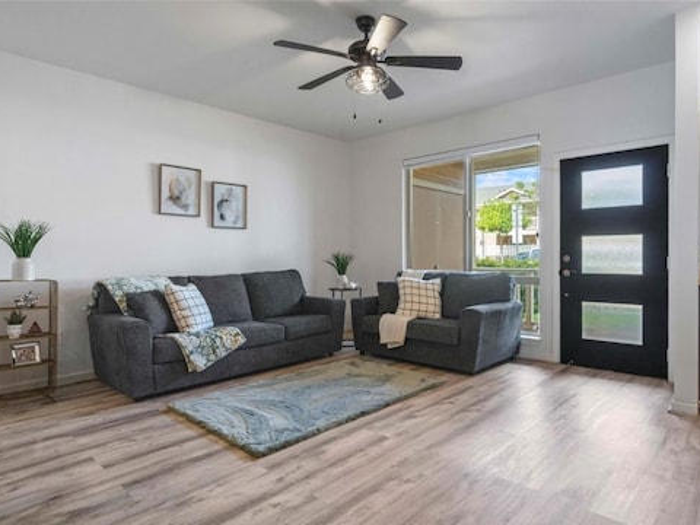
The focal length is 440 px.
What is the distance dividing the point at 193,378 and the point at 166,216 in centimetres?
178

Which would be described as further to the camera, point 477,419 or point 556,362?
point 556,362

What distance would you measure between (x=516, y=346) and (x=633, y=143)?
2154mm

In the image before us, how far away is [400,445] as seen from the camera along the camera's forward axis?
2.42 m

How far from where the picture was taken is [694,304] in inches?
104

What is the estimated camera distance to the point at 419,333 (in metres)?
4.03

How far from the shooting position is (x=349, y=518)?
1.77 metres

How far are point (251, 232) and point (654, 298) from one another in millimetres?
4160

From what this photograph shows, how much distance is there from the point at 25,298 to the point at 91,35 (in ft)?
6.57

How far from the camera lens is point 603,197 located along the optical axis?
382 centimetres

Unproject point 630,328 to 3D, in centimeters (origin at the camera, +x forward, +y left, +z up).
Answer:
(364, -250, -59)

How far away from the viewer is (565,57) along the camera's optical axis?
3344 mm

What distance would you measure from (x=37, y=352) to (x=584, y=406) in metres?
4.00

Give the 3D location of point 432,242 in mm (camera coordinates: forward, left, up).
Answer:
(5337, -1036, 245)

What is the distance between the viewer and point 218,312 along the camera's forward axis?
13.9ft

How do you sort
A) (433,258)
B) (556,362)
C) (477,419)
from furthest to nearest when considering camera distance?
(433,258) → (556,362) → (477,419)

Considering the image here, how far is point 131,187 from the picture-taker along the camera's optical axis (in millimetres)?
4321

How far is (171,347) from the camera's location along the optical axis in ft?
11.4

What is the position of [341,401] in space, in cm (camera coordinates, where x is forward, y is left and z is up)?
(311, 5, -99)

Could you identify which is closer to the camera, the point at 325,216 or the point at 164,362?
the point at 164,362

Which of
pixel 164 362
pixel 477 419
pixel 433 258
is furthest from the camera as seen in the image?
pixel 433 258

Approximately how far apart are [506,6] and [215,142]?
130 inches

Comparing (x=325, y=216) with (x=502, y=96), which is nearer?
(x=502, y=96)
